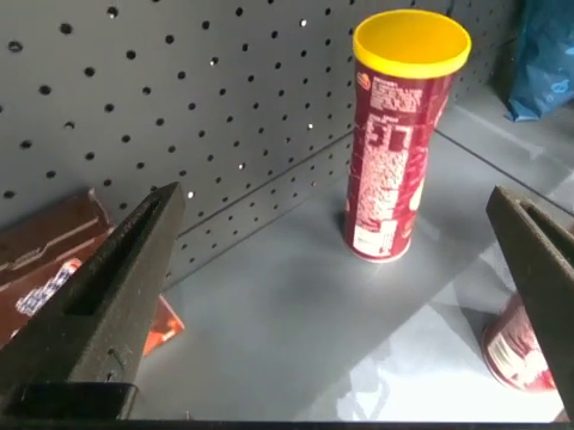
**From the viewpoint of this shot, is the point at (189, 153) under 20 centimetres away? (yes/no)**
no

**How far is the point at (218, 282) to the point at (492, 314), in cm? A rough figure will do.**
approximately 25 centimetres

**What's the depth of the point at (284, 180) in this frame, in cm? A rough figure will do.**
approximately 41 centimetres

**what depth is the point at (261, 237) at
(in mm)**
approximately 403 millimetres

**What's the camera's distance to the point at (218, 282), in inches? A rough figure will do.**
approximately 15 inches

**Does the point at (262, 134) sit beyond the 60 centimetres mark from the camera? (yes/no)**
no

